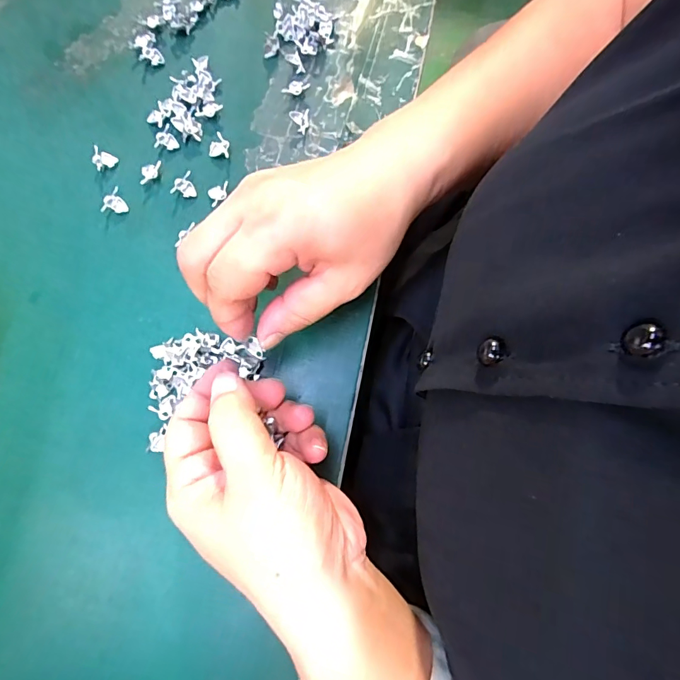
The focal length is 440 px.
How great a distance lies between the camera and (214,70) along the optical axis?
0.29 metres

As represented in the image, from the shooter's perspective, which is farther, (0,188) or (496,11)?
(496,11)

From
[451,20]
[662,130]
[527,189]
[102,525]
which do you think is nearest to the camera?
[662,130]

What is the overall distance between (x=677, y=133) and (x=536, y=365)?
0.269 feet

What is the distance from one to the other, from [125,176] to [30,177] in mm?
64

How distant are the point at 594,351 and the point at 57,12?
1.314ft

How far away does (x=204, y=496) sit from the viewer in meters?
0.18

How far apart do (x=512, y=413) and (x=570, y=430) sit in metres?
0.02

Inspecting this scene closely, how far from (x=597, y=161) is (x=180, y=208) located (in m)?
0.23

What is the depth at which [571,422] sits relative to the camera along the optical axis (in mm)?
131

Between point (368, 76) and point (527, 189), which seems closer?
point (527, 189)

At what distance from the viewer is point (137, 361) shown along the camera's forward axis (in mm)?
258

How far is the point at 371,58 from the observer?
29.5 centimetres

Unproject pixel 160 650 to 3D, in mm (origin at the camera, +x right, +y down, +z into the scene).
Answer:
(-94, 163, 228)

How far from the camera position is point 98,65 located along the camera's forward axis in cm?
29.7

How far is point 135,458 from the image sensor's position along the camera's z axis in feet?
0.81

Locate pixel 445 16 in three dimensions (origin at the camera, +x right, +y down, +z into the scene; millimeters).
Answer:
(274, -840, 1131)

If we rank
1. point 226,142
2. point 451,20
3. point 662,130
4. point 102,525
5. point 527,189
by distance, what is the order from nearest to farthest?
point 662,130 < point 527,189 < point 102,525 < point 226,142 < point 451,20

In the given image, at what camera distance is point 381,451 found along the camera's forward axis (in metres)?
0.28

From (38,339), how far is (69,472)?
0.08 metres

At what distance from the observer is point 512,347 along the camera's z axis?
0.15 metres

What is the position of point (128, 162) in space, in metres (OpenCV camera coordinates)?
(-0.136, -0.114, 0.281)

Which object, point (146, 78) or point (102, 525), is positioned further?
point (146, 78)
